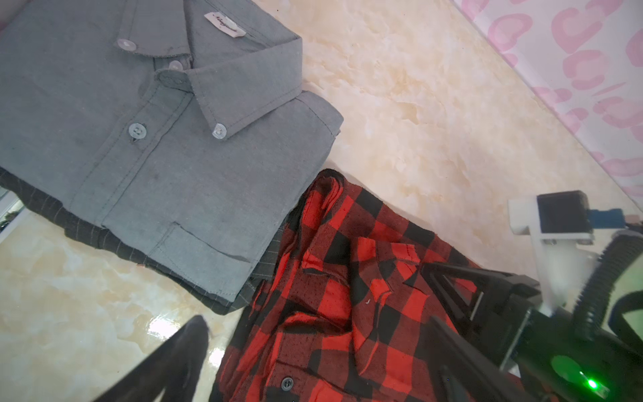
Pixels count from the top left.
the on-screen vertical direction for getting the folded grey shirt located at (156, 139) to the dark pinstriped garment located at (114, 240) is down
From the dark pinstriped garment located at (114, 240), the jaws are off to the right as seen in the photo.
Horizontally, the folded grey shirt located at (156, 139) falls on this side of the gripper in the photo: left
